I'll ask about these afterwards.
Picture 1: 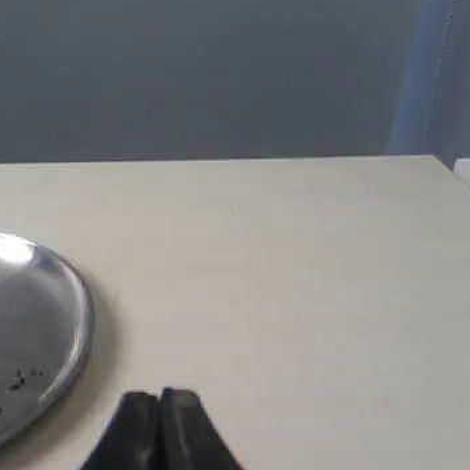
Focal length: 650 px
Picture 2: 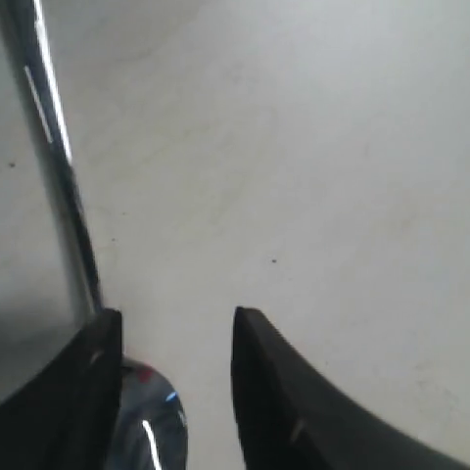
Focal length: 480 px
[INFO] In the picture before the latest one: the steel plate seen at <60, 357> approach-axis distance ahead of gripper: 25.1 cm
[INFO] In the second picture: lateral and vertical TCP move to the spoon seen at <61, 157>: Left: 3.3 cm / up: 4.0 cm
